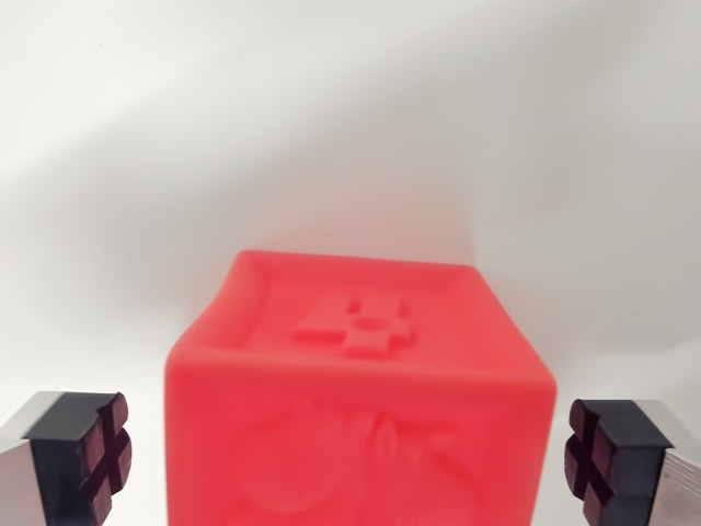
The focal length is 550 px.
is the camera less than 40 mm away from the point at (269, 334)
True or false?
False.
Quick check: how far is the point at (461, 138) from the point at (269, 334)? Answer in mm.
58 mm.
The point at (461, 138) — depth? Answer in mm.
115 mm.
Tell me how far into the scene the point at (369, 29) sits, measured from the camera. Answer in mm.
109 mm.
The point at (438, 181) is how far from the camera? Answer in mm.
118 mm.
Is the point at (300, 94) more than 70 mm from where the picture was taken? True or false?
True.
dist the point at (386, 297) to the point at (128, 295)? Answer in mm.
59 mm.
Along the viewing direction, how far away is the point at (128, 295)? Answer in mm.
126 mm.
